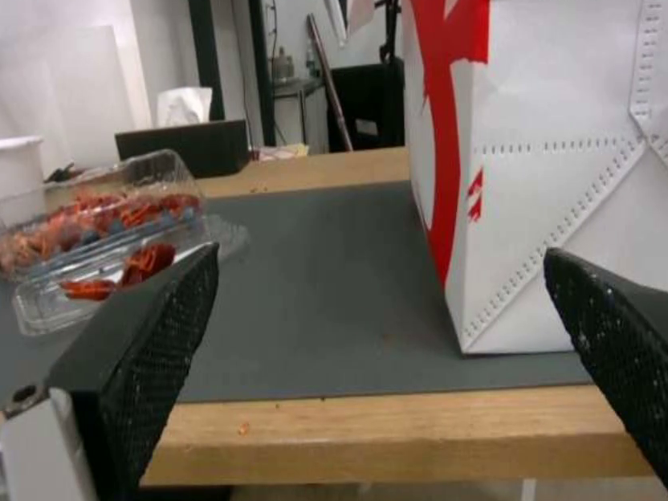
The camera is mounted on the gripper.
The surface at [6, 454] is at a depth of 0.067 m.
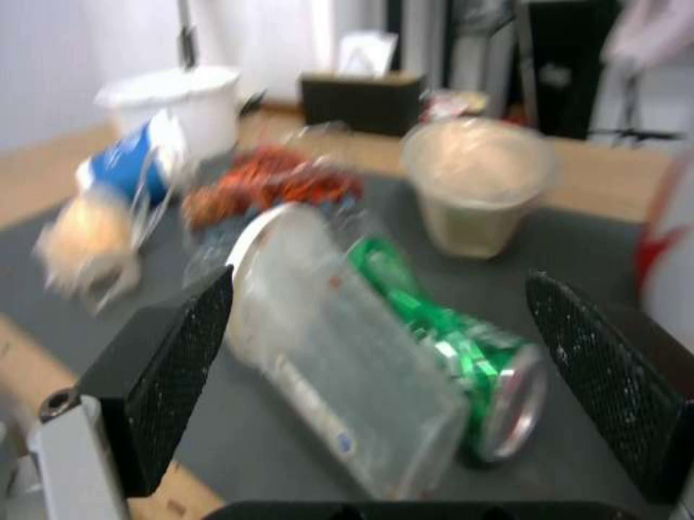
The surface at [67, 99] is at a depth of 1.029 m.
